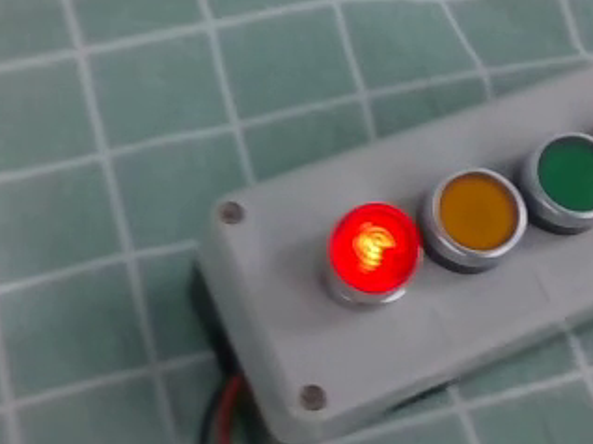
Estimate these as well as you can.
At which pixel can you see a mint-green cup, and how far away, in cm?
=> I can't tell, because I don't see any mint-green cup.
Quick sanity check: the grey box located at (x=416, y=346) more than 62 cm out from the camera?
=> no
